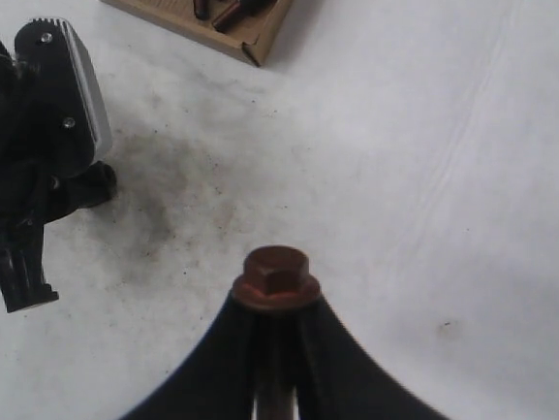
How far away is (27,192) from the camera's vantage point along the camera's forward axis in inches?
9.15

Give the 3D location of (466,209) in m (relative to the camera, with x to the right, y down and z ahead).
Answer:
(0.119, -0.001, 0.305)

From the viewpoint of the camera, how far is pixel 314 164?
32.8 centimetres

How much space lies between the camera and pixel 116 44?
36.8 cm

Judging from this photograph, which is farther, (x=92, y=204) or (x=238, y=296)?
(x=92, y=204)

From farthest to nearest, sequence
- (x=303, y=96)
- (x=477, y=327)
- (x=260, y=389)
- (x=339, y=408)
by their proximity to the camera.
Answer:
(x=303, y=96)
(x=477, y=327)
(x=260, y=389)
(x=339, y=408)

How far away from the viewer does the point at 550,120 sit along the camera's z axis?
0.974 ft

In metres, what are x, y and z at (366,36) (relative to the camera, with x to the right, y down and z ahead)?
(0.060, -0.120, 0.326)

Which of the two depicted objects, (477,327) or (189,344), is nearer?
(477,327)

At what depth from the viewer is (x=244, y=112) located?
1.121ft

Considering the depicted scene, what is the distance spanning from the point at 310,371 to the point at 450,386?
9.75 inches

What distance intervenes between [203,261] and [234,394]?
271 mm

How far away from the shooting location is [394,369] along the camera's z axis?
0.308 metres

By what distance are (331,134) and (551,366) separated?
7.65 inches

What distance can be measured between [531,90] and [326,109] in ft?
0.425

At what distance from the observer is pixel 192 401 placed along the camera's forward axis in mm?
71

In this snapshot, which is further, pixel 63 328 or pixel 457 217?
pixel 63 328

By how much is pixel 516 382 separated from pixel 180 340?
217 millimetres

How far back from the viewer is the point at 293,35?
337 millimetres

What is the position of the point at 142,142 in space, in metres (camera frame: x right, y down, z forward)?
(-0.103, -0.051, 0.357)

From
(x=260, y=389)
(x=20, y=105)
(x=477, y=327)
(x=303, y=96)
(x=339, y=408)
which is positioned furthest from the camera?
(x=303, y=96)

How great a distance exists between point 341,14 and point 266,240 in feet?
0.548

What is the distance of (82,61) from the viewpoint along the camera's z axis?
218 mm
